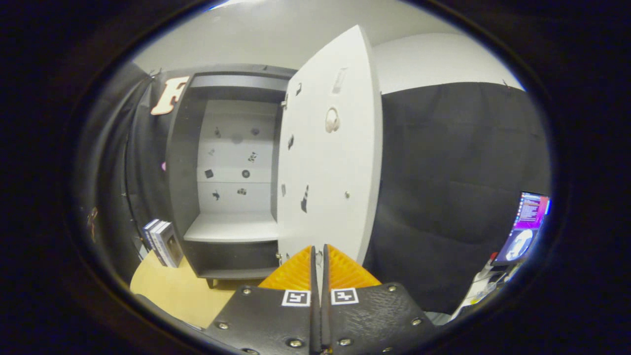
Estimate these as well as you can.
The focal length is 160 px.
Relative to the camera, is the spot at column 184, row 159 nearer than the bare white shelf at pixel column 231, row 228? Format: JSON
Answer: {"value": true}
